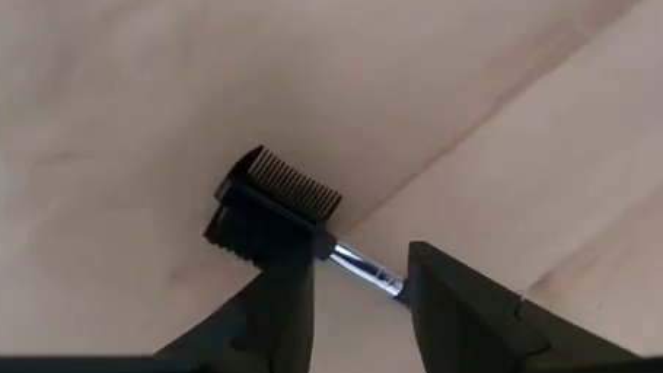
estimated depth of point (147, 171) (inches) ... 4.1
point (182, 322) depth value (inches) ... 4.5
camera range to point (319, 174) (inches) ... 4.5
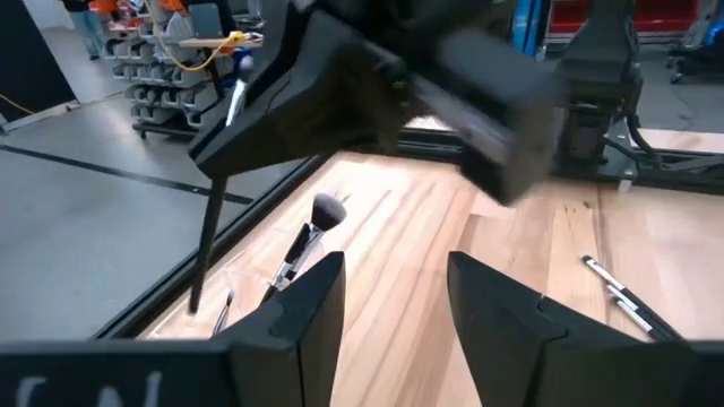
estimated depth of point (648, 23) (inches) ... 127.6
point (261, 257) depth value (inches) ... 16.2
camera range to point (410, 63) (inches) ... 5.1
